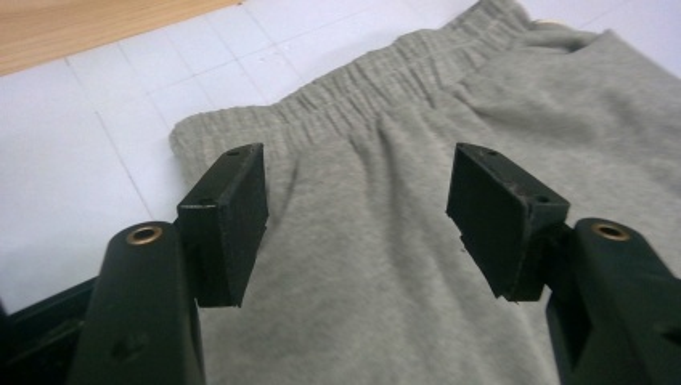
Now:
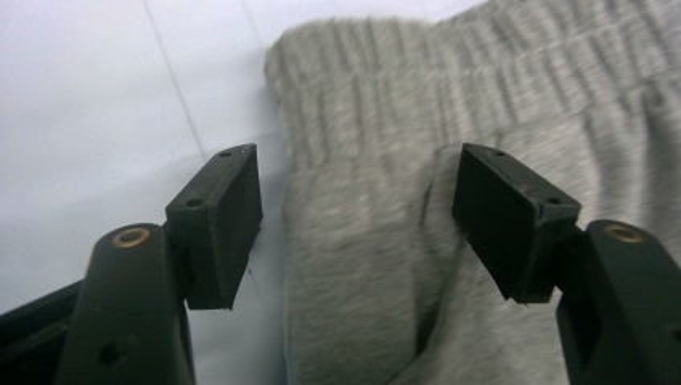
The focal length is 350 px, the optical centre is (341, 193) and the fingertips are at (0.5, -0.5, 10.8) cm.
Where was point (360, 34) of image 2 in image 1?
[215, 117]
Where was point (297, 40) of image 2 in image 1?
[182, 125]
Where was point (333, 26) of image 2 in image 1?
[201, 116]
